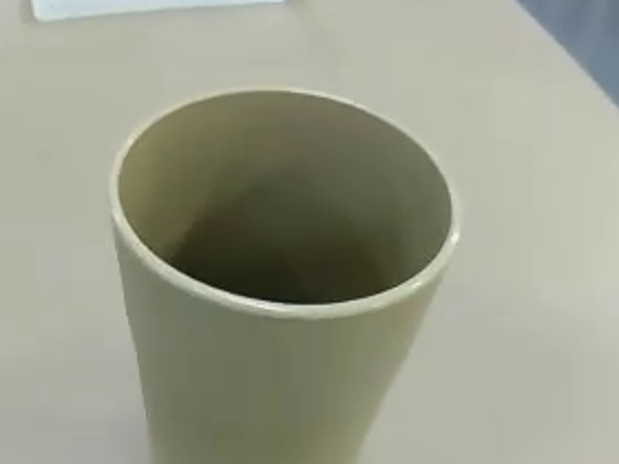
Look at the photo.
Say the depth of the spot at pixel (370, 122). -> About 226 mm.
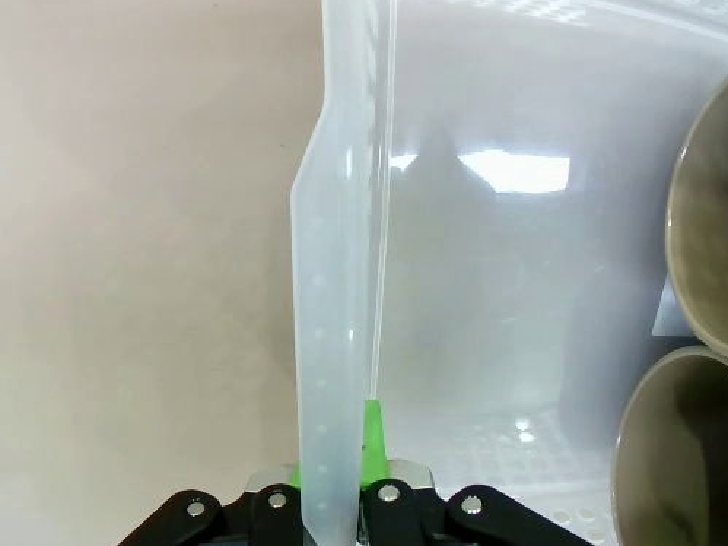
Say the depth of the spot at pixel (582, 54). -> About 157 mm.
